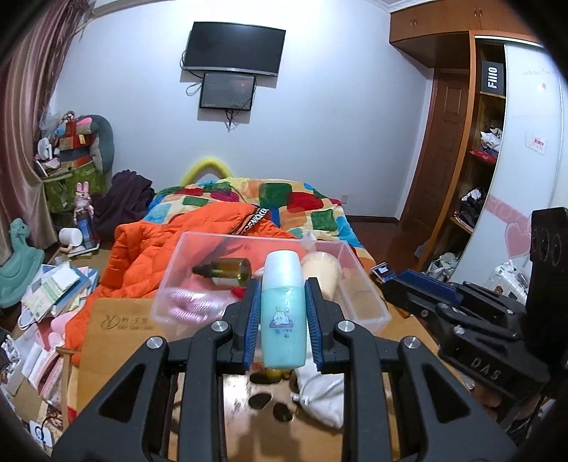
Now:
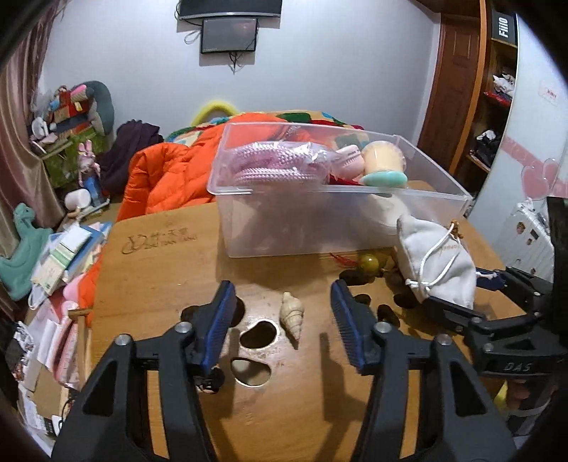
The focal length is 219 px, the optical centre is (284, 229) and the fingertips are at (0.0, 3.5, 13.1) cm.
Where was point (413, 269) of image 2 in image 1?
[299, 385]
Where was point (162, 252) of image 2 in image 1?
[129, 335]
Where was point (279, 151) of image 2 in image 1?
[193, 303]
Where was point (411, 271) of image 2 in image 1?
[298, 386]
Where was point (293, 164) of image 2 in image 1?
[204, 311]
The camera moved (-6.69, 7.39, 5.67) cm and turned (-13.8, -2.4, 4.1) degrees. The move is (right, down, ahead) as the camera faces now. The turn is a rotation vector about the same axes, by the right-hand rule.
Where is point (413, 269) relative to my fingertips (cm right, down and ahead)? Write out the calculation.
Match in image 1: (299, 385)
Lens distortion: too large to triangulate
Depth ~ 14.2 cm
Right of the camera ~ 9.7 cm
Down from the camera ~ 3.0 cm
Offset = (right, down, depth) - fingertips = (9.7, 3.0, 14.2) - (0.0, 3.5, 13.1) = (9.7, -0.5, 1.1) cm
Is that point where the fingertips would close? no
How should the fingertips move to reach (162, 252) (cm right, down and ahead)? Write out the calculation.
Match in image 1: (129, 335)
Lens distortion: too large to triangulate
Depth ~ 18.1 cm
Right of the camera ~ -11.4 cm
Down from the camera ~ 2.2 cm
Offset = (right, down, depth) - fingertips = (-11.4, 2.2, 18.1) - (0.0, 3.5, 13.1) = (-11.4, -1.3, 5.0) cm
Is that point where the fingertips would close? no
